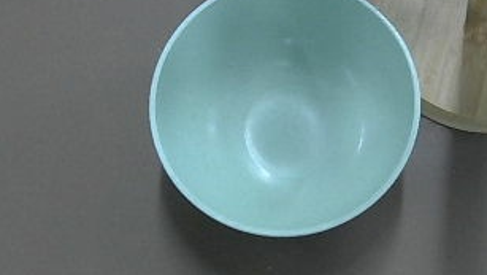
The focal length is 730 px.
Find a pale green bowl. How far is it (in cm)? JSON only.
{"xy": [284, 100], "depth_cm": 41.4}
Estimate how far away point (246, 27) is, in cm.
39.4
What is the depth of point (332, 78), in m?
0.41
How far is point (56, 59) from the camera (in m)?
0.43
